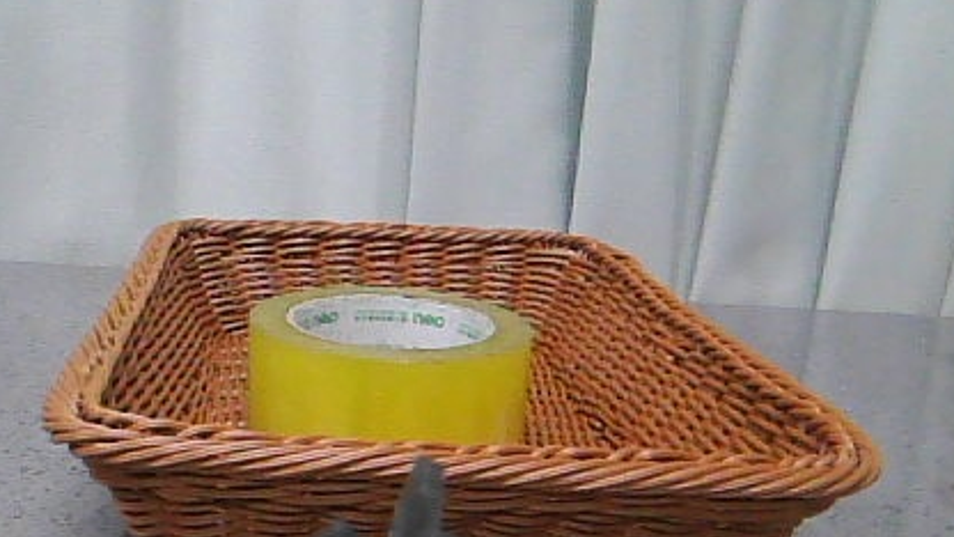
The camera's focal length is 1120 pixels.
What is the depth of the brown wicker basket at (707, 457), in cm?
33.5
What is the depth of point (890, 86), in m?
0.779
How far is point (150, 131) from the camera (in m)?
0.764
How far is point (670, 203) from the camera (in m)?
0.794
